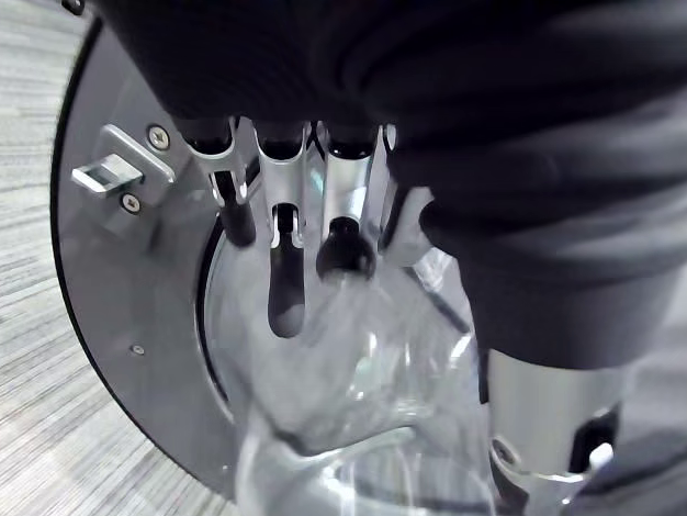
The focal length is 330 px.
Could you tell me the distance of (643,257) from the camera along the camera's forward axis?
5.3 cm

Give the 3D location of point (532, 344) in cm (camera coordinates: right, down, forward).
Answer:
(3.8, 1.7, 6.5)

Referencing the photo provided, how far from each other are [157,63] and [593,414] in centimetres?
11.8

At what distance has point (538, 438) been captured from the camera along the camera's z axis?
0.074 metres

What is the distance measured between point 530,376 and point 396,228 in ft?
0.185

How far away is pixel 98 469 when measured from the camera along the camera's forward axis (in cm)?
40.0

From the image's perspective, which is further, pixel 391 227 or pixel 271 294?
pixel 271 294

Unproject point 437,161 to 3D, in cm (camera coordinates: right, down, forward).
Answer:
(1.6, -1.6, 5.7)

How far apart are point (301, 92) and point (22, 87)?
102.6cm

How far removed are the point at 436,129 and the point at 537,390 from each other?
0.059m

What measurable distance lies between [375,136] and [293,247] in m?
0.067

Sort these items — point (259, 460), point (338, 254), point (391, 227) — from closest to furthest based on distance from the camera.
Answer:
1. point (391, 227)
2. point (338, 254)
3. point (259, 460)

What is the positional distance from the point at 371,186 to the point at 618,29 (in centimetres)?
8.7

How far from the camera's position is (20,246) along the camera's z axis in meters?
0.521

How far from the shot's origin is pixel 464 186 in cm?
5.7

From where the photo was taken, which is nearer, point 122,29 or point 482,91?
point 482,91

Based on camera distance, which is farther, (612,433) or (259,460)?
(259,460)

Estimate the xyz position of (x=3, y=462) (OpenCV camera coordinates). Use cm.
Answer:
(-36.1, 21.8, 34.9)

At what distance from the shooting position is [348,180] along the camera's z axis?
15.6 centimetres

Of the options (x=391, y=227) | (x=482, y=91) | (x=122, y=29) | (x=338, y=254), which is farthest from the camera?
(x=338, y=254)

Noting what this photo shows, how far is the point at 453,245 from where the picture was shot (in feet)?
0.209

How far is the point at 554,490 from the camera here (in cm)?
7.9

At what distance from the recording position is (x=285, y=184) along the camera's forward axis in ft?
0.453
